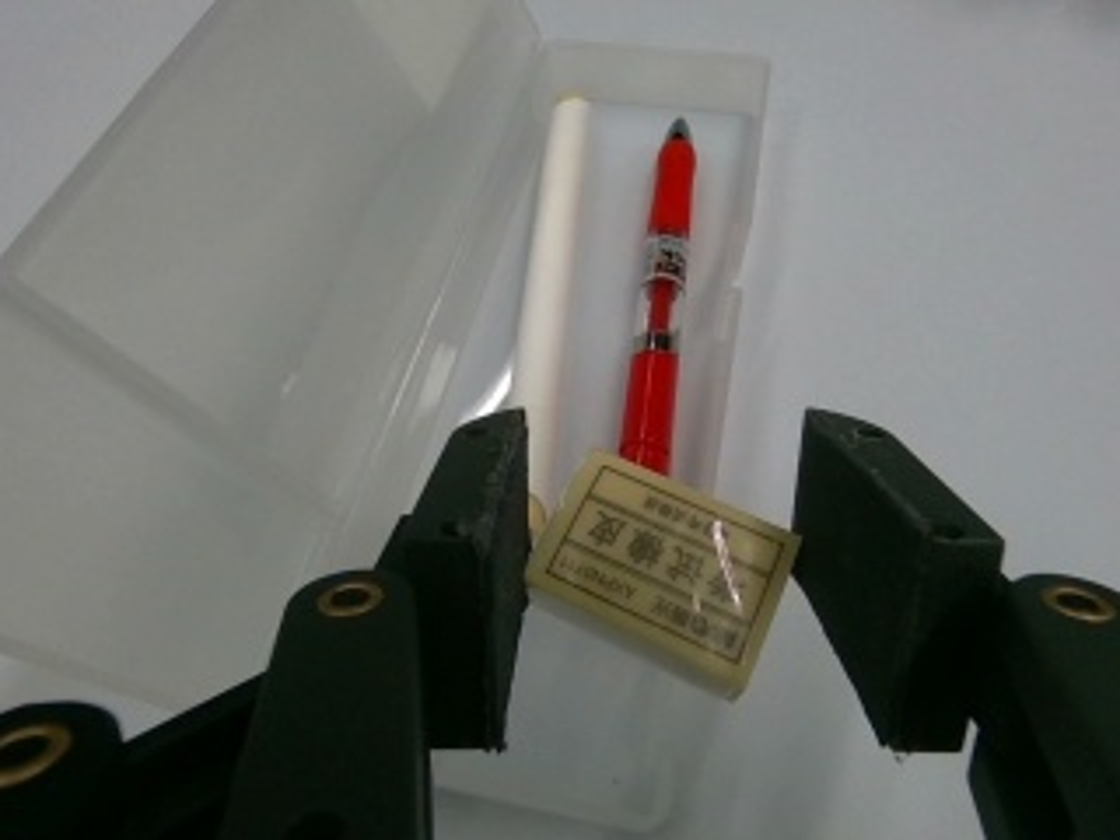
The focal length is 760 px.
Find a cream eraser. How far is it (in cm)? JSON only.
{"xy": [663, 568], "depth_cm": 9.5}
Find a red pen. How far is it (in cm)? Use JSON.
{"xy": [659, 299], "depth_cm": 19.0}
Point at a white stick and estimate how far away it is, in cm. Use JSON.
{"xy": [558, 264], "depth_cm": 20.2}
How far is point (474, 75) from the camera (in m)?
0.219
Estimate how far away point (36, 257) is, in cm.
11.1
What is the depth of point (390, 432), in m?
0.190
